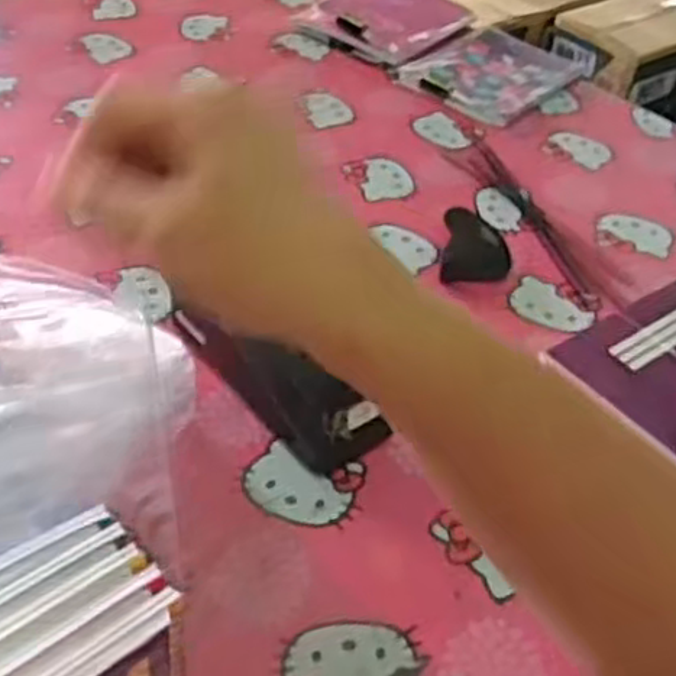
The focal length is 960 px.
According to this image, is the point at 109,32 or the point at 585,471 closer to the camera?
the point at 585,471

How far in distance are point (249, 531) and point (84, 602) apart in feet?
1.059

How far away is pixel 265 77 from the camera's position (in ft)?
3.755

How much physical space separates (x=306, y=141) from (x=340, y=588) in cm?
56.4

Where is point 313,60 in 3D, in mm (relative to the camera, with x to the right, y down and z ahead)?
(-32, -357, 1195)

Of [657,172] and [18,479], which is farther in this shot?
[657,172]

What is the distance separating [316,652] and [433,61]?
2.685ft

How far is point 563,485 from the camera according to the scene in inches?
11.17

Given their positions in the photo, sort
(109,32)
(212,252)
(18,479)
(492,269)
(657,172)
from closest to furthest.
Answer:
(212,252)
(18,479)
(492,269)
(657,172)
(109,32)

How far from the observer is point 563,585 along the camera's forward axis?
0.981 ft

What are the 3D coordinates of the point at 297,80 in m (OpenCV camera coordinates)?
(-0.050, -0.319, 1.153)

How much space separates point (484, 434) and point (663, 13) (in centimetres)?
242.5

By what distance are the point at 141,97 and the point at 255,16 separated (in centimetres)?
105.9

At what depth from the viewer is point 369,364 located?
273 millimetres

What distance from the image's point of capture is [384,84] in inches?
45.74

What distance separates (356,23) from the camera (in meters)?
1.209

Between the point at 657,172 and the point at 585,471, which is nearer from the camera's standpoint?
the point at 585,471

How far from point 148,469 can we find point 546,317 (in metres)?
0.390

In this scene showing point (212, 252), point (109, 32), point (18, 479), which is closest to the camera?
point (212, 252)

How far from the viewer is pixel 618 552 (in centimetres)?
29.4

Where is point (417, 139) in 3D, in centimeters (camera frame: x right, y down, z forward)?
(9.1, -22.9, 108.3)

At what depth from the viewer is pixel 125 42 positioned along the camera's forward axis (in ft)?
3.931

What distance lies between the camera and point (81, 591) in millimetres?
357
